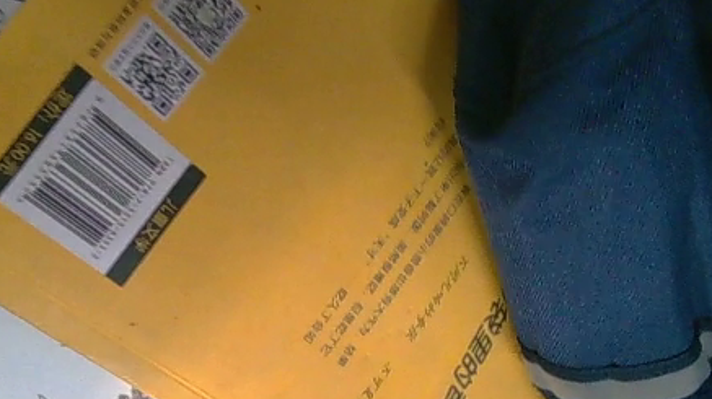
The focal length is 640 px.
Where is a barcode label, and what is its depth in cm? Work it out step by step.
Pixel: (103, 183)
Endpoints: (43, 137), (161, 229)
Size in pixels = √((161 - 43)² + (229 - 137)²) = 150 px
Actual size ≈ 3.3 cm
Distance = focal length × actual size / size in pixels = 640 × 3.3 / 150 = 14.1 cm
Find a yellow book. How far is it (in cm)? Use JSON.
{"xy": [194, 166], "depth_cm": 15.2}
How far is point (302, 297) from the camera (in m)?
0.174
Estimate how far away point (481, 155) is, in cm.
15.7
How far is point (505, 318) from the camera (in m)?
0.211
